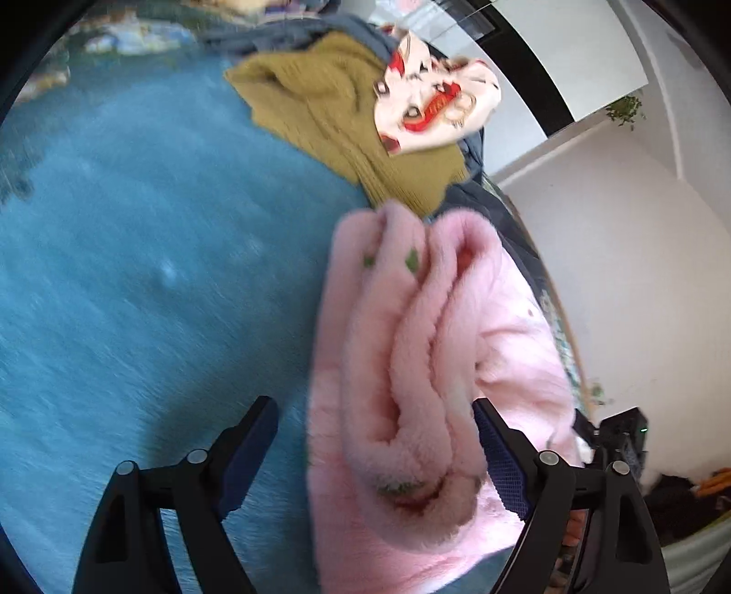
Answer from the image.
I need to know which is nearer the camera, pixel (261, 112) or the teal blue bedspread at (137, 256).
the teal blue bedspread at (137, 256)
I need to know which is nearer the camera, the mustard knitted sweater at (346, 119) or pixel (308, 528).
pixel (308, 528)
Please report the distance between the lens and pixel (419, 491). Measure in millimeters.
Maybe 89 mm.
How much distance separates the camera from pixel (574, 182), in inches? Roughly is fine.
Pixel (574, 182) sits about 89 in away.
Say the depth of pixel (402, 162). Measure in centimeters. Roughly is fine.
I'd say 27 cm.
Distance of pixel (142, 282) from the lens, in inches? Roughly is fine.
4 in.
